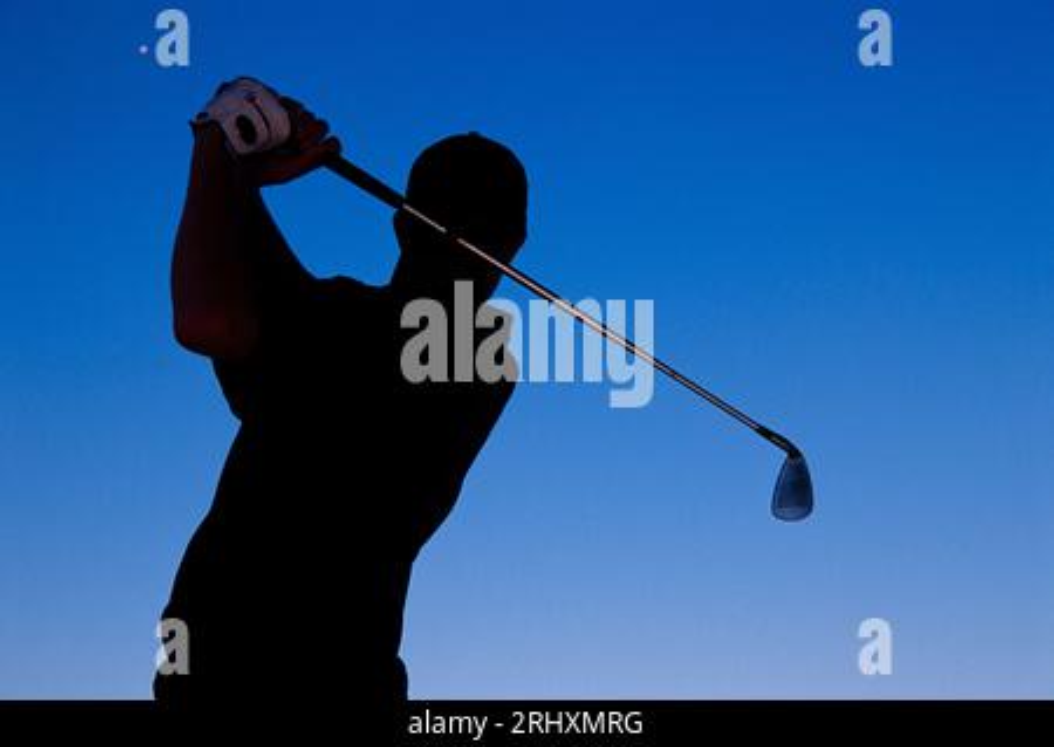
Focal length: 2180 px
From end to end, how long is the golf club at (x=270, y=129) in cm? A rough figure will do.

89 centimeters or so.

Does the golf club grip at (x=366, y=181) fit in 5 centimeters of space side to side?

Yep

